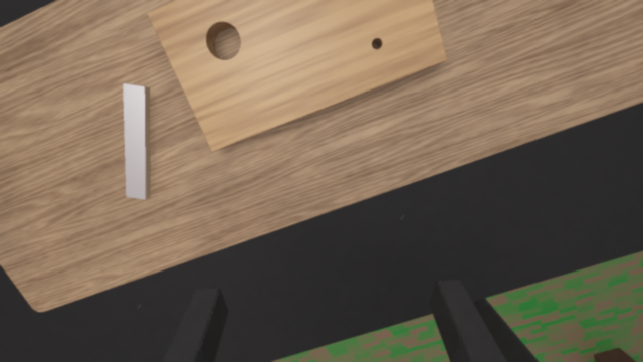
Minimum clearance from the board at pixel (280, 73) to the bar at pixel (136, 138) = 0.03 m
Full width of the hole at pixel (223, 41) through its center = 0.02 m
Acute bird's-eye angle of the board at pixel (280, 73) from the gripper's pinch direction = 18°
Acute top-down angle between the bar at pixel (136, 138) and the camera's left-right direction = 82°
